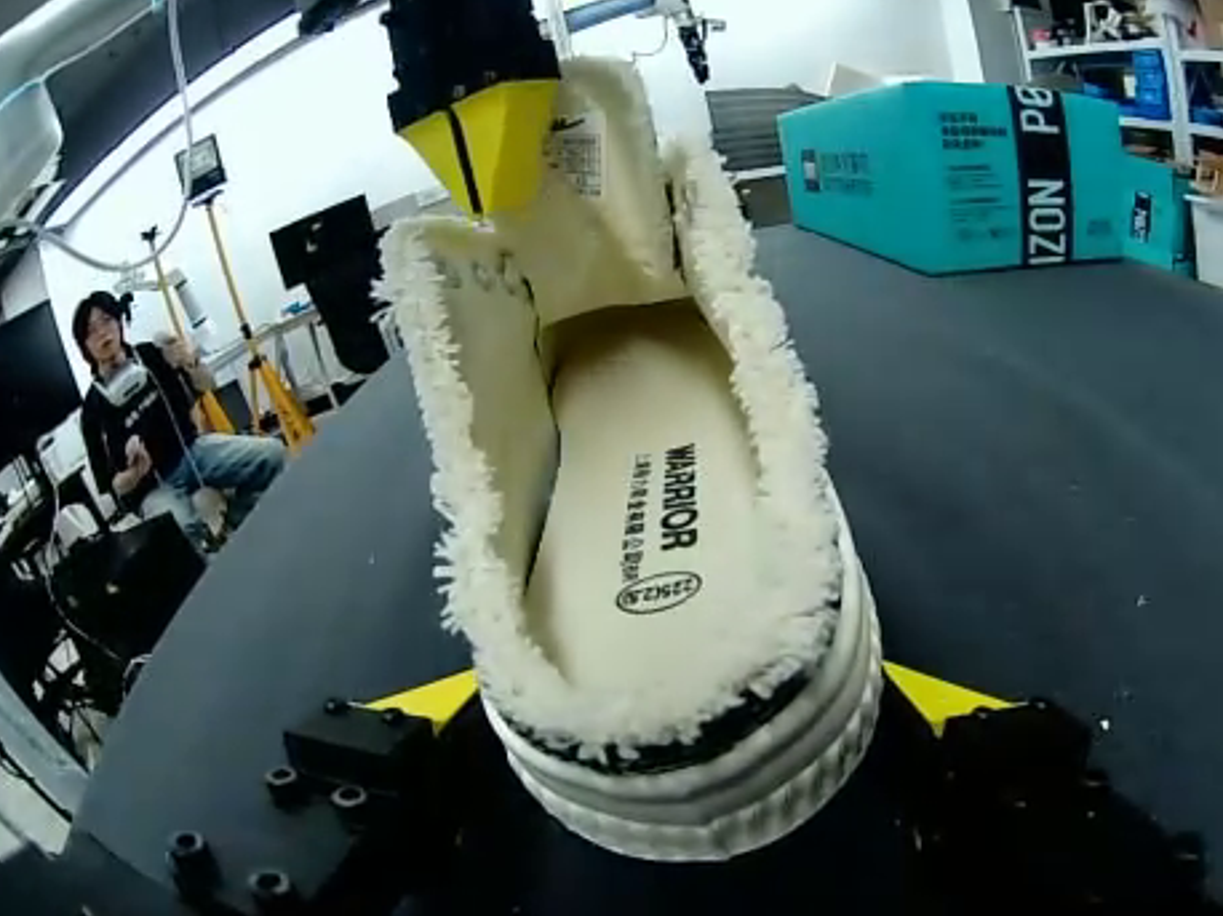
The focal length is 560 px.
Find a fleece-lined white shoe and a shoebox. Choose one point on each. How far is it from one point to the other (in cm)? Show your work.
Fleece-lined white shoe: at (658, 591), depth ~ 9.2 cm
Shoebox: at (943, 177), depth ~ 32.8 cm
Offset across the image ~ 29.3 cm
Depth offset = 32.8 - 9.2 = 23.6 cm
Straight-line distance = sqrt(offset across the image**2 + depth offset**2) = sqrt(29.3**2 + 23.6**2) = 37.6 cm
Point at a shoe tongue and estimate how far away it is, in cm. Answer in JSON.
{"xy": [594, 239], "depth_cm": 14.6}
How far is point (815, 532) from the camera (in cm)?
7.2
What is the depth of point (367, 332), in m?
2.38
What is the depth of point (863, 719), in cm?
7.7
